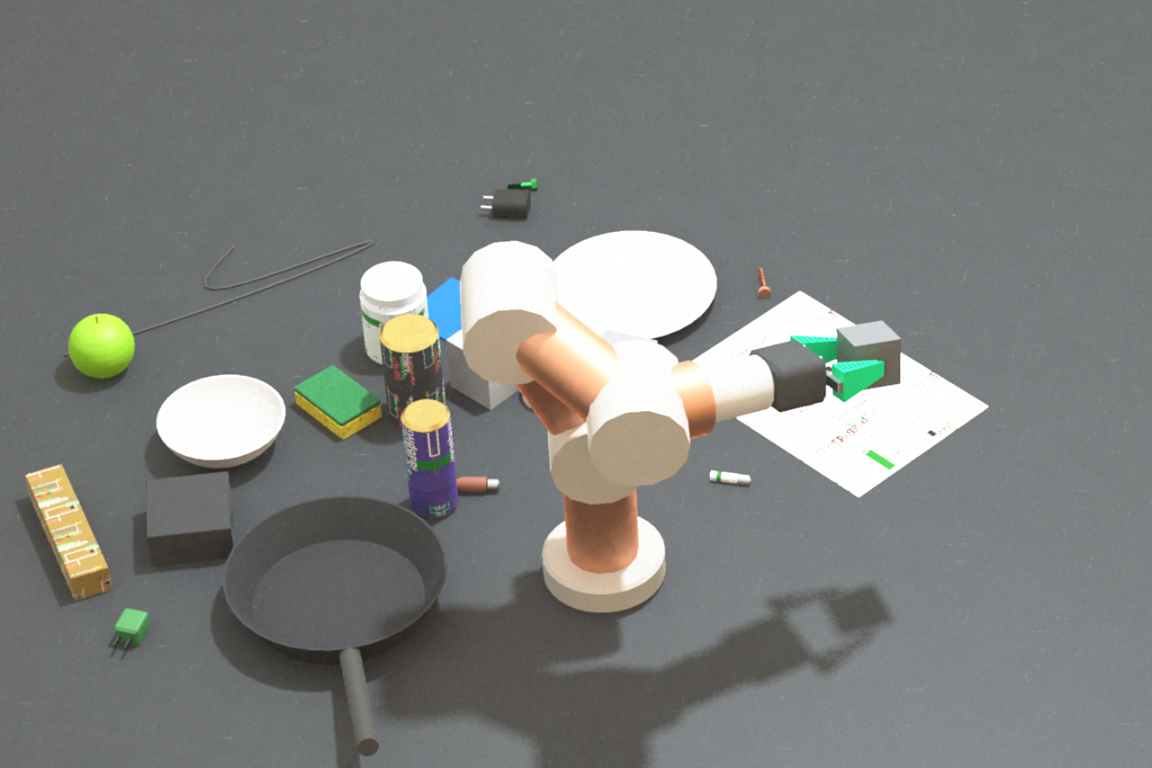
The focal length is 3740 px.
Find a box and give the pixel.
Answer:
(68, 532)

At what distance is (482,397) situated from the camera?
4241mm

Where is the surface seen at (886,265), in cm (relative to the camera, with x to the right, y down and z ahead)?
(36.6, -13.9, 440.6)

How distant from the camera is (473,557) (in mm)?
4061

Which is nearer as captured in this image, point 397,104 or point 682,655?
point 682,655

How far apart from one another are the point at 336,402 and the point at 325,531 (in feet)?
0.661

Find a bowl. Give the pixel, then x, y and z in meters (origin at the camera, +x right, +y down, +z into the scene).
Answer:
(221, 420), at (-0.402, 0.041, 4.247)

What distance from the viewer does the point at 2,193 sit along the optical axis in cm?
459.9

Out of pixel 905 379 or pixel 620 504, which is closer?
pixel 620 504

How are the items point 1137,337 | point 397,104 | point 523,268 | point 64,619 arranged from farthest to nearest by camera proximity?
point 397,104 → point 1137,337 → point 64,619 → point 523,268

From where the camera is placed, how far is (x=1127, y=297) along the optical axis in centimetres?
434.0

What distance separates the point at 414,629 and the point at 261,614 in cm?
16.9

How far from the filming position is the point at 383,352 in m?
4.167

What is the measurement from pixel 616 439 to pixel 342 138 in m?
1.076

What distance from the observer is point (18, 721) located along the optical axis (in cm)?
390.5

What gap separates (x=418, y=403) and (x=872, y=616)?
542 mm

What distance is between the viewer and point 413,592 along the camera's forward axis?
401.8cm

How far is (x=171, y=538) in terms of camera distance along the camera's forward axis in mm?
4049

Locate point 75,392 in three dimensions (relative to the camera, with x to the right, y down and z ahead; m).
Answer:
(-0.576, 0.010, 4.304)
